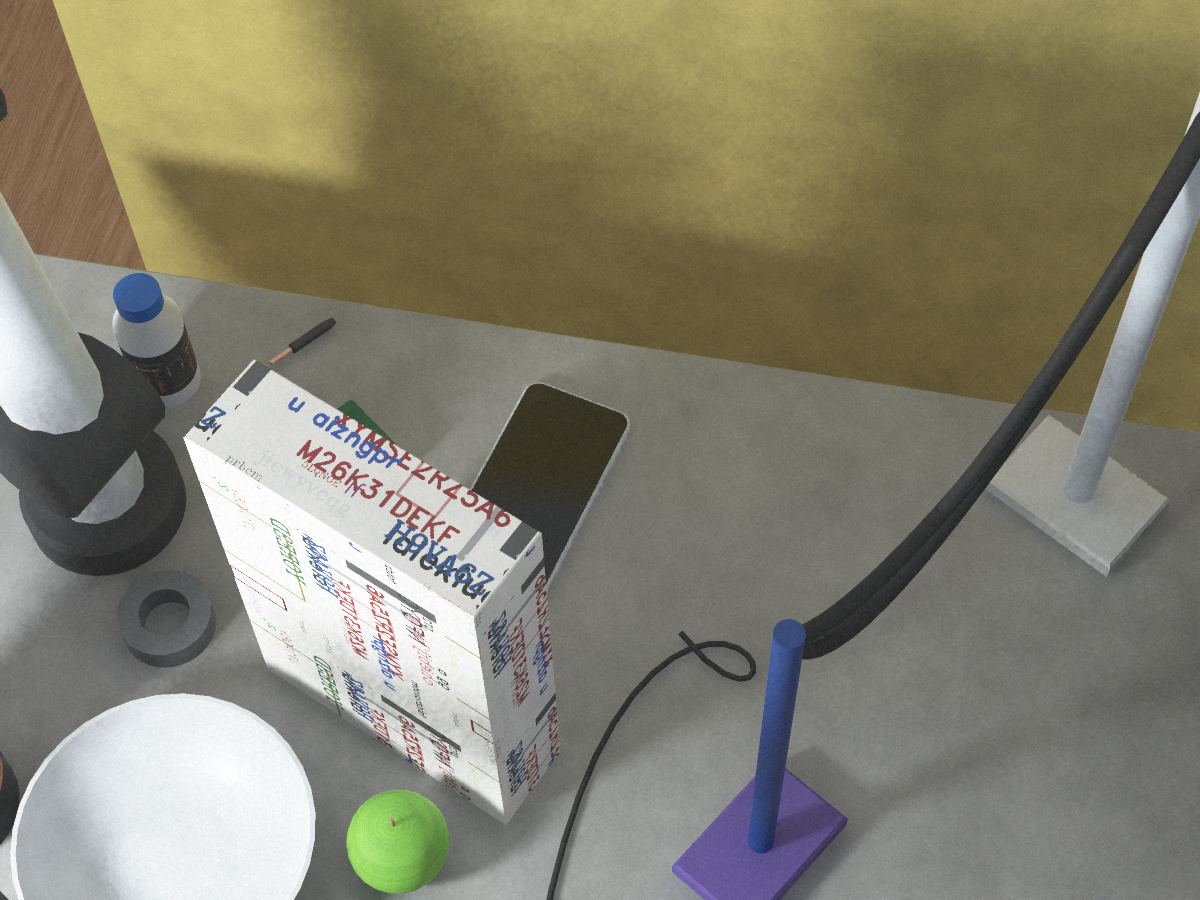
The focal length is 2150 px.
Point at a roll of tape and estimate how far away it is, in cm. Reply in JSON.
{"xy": [159, 594], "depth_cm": 136.5}
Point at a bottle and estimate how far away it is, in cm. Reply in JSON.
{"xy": [155, 338], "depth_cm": 138.4}
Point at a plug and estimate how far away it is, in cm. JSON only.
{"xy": [305, 339], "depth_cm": 146.8}
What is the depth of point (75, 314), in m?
1.489
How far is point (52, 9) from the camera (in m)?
2.826
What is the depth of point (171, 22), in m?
1.525
